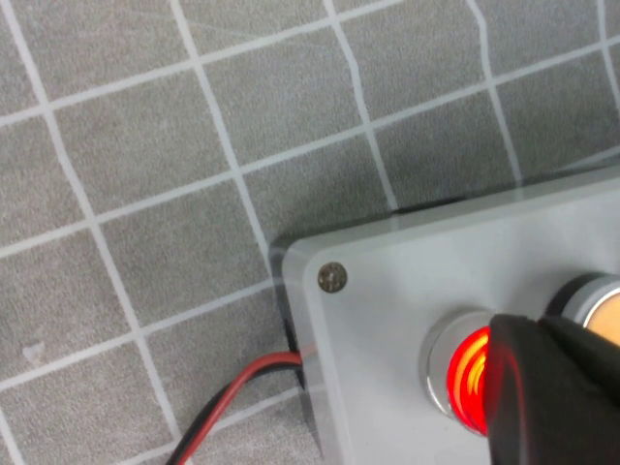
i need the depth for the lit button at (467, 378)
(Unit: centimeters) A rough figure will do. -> Around 12cm.
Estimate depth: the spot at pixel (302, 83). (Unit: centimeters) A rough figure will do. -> Around 19cm.
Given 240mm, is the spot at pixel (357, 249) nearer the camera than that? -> Yes.
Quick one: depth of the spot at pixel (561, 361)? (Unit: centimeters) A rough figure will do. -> Around 10cm.
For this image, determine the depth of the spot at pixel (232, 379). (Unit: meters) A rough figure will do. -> Around 0.19m.
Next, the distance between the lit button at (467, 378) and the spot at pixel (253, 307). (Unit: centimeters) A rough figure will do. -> Around 9cm.
